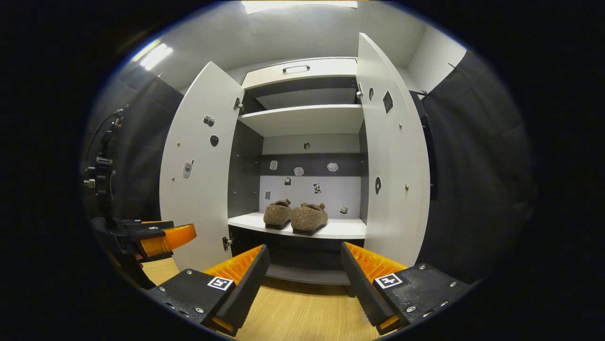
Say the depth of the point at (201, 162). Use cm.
approx. 36.1 centimeters
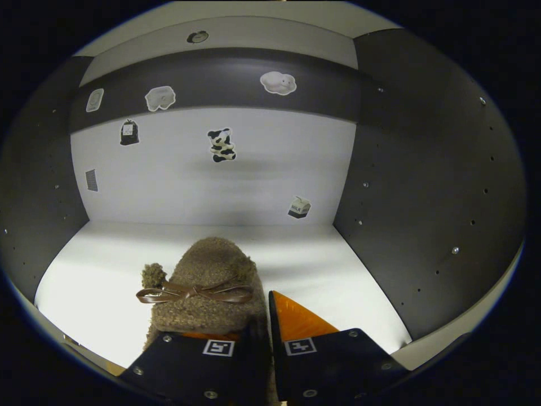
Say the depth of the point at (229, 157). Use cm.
approx. 24.4 centimeters
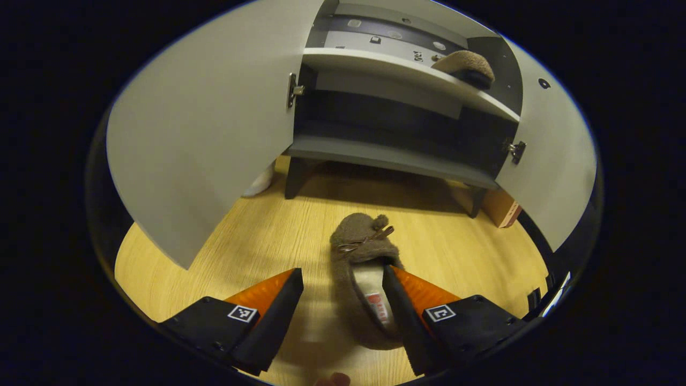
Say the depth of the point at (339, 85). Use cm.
approx. 43.5 centimeters
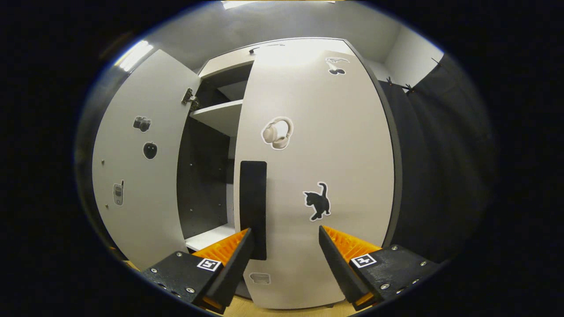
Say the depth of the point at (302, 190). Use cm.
approx. 19.2 centimeters
